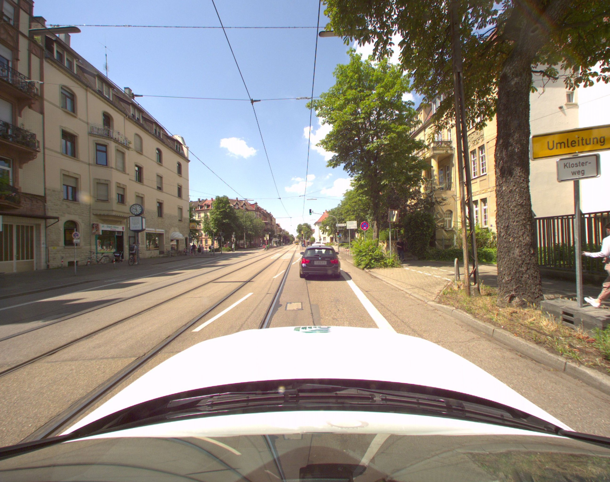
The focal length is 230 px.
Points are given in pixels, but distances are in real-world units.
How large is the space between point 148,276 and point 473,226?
1525 centimetres

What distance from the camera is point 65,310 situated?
5.73m

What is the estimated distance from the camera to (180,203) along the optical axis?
34.7m

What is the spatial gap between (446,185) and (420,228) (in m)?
10.1

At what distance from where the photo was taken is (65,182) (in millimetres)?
17736

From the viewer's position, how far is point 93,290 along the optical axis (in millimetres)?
8678

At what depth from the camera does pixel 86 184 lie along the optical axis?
19.2 m

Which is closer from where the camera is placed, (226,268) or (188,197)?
(226,268)

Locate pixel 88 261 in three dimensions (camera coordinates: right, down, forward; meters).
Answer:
(-18.35, 1.81, 18.97)

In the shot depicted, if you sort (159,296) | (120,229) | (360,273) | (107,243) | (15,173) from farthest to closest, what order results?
(120,229), (107,243), (15,173), (360,273), (159,296)

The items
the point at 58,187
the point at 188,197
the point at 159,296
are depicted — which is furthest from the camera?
the point at 188,197

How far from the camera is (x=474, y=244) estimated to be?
547cm

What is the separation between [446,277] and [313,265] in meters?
5.12

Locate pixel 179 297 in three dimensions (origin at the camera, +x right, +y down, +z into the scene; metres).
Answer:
(-3.91, 1.71, 6.88)

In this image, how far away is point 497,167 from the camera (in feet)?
15.2

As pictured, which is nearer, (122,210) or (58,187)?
(58,187)

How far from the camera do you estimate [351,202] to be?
1653 inches

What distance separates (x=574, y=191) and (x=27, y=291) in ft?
103

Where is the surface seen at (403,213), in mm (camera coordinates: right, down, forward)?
(7137, -1975, 17315)

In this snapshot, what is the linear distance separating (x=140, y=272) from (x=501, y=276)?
63.5ft

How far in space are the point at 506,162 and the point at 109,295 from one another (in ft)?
37.7

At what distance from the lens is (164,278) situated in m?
11.5

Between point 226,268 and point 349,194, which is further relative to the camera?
point 349,194
